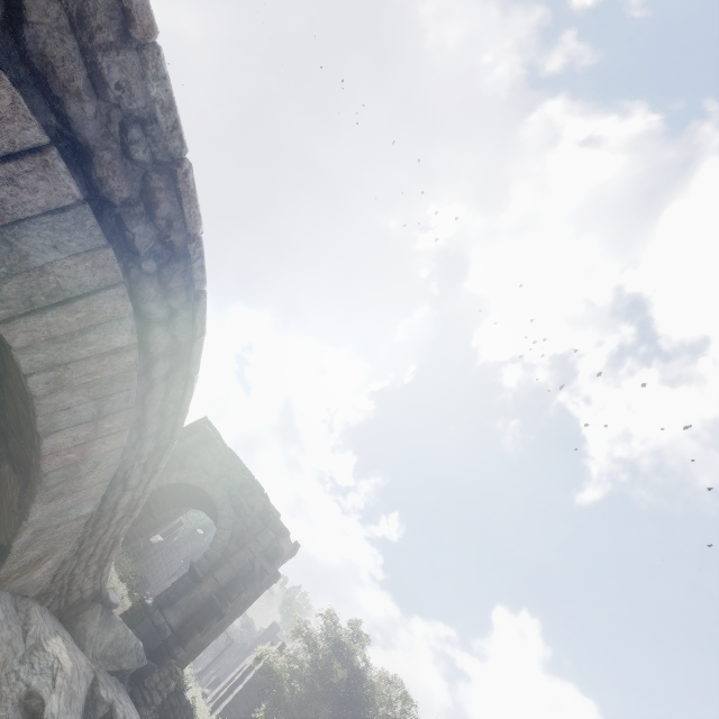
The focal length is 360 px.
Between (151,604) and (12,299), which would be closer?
(12,299)

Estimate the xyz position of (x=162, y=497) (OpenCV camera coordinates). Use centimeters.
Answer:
(-869, 606, 1584)

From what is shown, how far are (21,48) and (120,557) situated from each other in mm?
22656

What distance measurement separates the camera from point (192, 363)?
4.48m

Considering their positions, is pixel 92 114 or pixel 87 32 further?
pixel 92 114

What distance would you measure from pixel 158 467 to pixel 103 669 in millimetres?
5801

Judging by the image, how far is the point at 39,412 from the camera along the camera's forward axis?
3.40 metres

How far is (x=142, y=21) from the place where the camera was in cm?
200

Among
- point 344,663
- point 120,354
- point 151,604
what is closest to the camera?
point 120,354

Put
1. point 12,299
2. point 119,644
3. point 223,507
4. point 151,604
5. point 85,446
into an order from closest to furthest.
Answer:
point 12,299 < point 85,446 < point 119,644 < point 151,604 < point 223,507

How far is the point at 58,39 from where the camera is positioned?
187 cm

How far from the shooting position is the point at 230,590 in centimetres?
1351

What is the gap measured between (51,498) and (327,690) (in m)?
20.8

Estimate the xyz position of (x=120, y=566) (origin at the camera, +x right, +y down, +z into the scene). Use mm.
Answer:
(-12244, 10630, 18438)

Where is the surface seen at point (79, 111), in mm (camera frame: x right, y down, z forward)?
(-1655, -1463, 2123)

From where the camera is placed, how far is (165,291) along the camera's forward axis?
3.48 m

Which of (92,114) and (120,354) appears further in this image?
(120,354)

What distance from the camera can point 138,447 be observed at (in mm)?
5043

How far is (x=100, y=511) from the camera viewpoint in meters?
5.55

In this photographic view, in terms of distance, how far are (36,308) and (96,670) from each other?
29.2 ft

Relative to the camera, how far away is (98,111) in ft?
7.16

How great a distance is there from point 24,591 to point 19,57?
23.5 ft

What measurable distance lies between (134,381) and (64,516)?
8.34 ft
